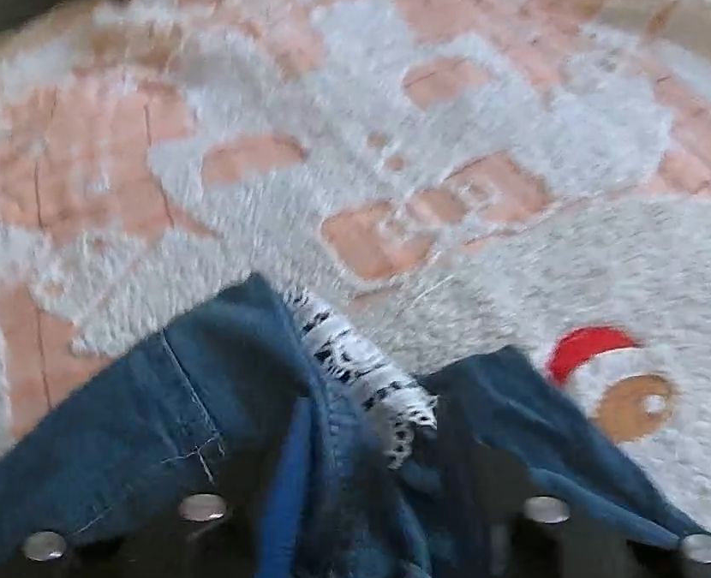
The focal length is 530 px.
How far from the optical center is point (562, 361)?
0.588 feet

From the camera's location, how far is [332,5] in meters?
0.388

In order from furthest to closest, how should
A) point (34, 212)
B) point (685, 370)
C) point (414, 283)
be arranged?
point (34, 212)
point (414, 283)
point (685, 370)

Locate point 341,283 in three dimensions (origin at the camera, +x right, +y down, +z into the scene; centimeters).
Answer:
(-0.6, -0.2, 21.3)

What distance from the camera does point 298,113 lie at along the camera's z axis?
0.295 m

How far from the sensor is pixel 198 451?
12.4 centimetres

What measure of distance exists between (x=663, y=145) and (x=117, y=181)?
306mm

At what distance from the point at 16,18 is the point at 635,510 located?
0.720 meters

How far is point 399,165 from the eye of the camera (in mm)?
257

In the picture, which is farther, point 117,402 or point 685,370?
point 685,370

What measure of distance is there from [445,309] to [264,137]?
15.3cm

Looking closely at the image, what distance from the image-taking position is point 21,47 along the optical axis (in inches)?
16.46

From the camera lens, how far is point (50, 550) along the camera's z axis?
0.063 m

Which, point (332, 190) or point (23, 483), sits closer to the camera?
point (23, 483)

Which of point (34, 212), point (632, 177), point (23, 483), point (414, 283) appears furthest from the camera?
point (34, 212)

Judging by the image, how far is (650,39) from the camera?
12.42 inches

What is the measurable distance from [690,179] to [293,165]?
208 mm

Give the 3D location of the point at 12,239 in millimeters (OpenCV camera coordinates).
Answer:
(-195, -28, 253)

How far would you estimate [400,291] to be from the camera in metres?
0.208

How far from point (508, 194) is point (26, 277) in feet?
0.800

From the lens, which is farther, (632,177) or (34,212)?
(34,212)

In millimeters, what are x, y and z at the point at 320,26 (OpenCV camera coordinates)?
(-27, -197, 362)

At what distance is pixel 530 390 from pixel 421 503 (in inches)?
1.93
